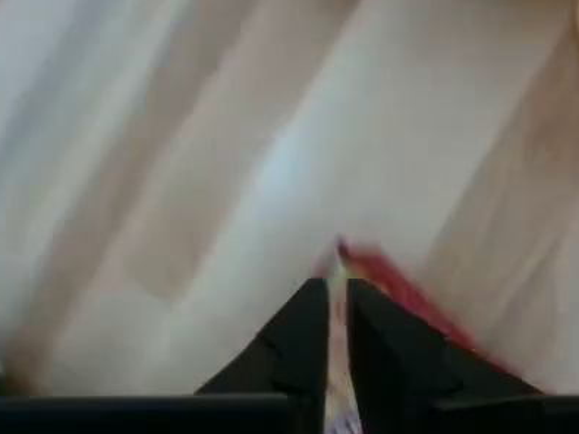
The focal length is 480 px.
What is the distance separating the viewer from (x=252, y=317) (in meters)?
0.258

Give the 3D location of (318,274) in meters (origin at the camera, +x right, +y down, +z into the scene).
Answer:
(0.015, 0.031, 0.252)

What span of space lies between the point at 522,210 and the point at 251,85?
149 millimetres

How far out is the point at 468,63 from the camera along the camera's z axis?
0.744 feet

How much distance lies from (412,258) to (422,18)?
4.63 inches

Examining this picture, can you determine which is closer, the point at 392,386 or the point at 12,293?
the point at 392,386

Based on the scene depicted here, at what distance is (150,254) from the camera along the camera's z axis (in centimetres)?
26.0

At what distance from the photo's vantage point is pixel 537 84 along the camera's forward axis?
224 mm

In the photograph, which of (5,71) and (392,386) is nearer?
(392,386)

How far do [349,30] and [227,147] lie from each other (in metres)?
0.085

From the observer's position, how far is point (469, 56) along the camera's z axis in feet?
0.743

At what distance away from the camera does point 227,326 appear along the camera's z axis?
0.259 metres

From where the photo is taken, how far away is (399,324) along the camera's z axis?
0.264 ft

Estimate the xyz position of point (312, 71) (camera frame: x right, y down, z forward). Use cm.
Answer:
(1.2, -7.3, 24.0)

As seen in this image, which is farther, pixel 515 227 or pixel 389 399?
pixel 515 227

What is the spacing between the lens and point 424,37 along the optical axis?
0.229 metres
